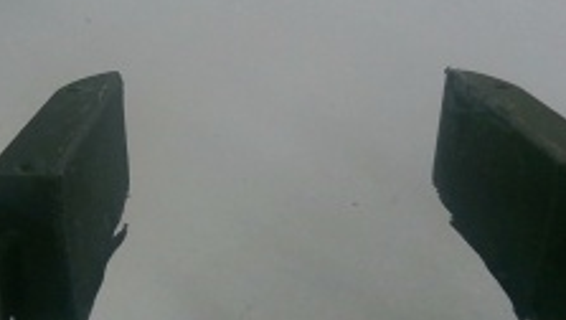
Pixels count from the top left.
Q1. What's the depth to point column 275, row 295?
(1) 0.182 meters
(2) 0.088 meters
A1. 1

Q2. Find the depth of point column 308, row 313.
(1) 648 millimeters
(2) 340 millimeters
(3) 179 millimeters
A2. 3

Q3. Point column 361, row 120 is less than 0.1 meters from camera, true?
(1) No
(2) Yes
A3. 1

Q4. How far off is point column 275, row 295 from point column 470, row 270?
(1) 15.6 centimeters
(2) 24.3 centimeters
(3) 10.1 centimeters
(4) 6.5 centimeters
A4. 4

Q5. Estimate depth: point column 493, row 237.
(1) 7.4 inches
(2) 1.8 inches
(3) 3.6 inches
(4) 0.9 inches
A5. 3

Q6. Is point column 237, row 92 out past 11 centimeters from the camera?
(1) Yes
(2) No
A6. 1

